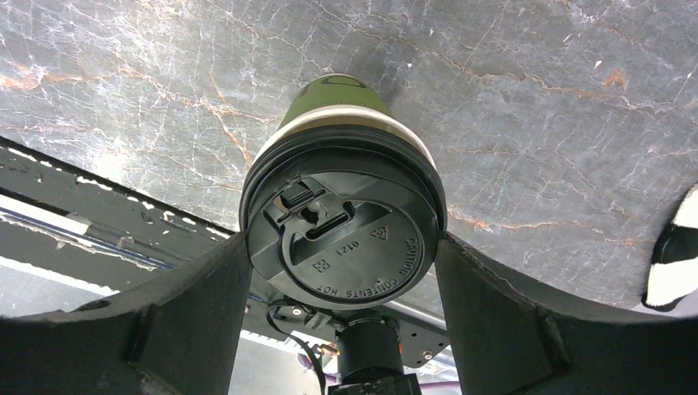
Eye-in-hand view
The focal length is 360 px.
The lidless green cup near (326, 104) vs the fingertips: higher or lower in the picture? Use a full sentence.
The lidless green cup near (326, 104) is higher in the picture.
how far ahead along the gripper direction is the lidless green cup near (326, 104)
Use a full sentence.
Along where the gripper points, the separation between its tips and the lidless green cup near (326, 104) is 50 mm.
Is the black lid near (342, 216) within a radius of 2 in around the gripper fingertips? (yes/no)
Yes.
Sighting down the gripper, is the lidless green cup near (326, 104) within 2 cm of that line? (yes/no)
No.
